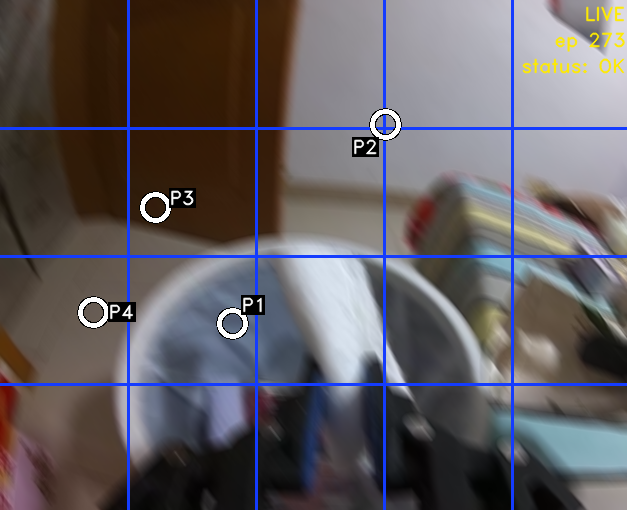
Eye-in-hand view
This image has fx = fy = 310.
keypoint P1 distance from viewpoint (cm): 26.5
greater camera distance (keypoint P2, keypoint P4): keypoint P2
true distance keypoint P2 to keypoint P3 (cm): 94.7
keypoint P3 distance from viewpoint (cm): 104.4
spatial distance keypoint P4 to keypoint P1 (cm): 81.8
